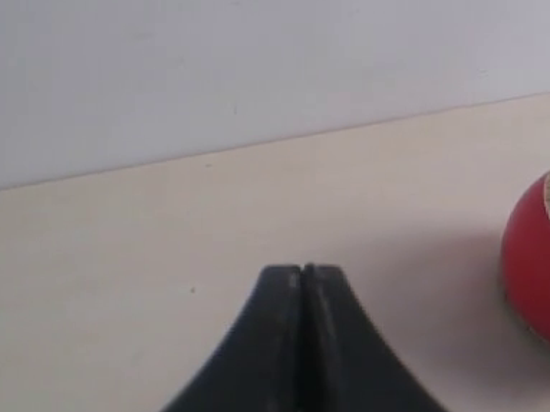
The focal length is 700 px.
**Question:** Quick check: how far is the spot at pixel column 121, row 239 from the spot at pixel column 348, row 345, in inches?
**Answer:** Roughly 17.9 inches.

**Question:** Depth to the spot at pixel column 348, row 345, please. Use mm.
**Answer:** Roughly 91 millimeters.

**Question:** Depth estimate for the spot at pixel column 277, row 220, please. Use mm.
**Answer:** Roughly 564 millimeters.

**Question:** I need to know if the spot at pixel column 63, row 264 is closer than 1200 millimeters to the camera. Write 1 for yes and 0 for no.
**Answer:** 1

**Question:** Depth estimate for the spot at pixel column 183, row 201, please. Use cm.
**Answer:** Roughly 56.3 centimeters.

